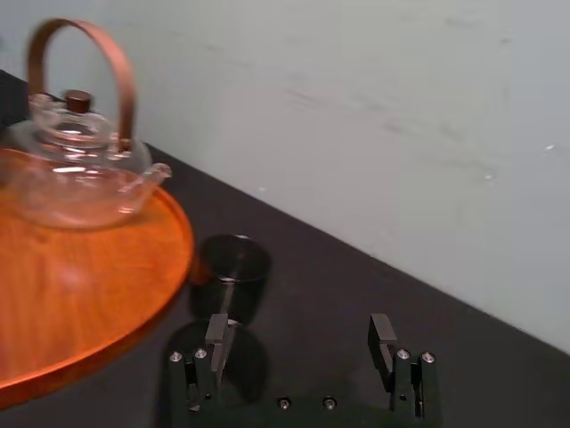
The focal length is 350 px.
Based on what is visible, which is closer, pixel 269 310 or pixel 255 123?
pixel 269 310

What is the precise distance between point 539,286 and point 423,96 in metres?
0.27

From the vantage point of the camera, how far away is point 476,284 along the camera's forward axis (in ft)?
1.49

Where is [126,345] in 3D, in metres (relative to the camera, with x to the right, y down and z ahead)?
(-0.118, 0.093, 0.256)

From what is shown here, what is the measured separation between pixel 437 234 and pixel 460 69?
199mm

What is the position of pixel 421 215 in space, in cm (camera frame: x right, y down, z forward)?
(17.5, -0.5, 45.4)

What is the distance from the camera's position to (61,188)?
0.32 metres

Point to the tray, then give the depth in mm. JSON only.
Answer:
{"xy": [107, 294], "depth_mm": 297}

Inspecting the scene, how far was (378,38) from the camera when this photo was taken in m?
0.41

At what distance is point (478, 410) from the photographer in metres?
0.31

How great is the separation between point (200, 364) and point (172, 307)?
6.82 inches

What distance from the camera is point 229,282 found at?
27.4cm

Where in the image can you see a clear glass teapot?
(75, 165)

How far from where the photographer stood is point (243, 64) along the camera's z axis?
1.594 feet

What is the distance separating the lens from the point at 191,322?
11.89 inches

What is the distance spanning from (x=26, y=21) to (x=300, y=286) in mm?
698

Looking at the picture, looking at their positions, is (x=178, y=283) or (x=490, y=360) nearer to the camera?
(x=178, y=283)

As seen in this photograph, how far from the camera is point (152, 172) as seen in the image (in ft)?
1.11

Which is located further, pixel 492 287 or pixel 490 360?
pixel 492 287
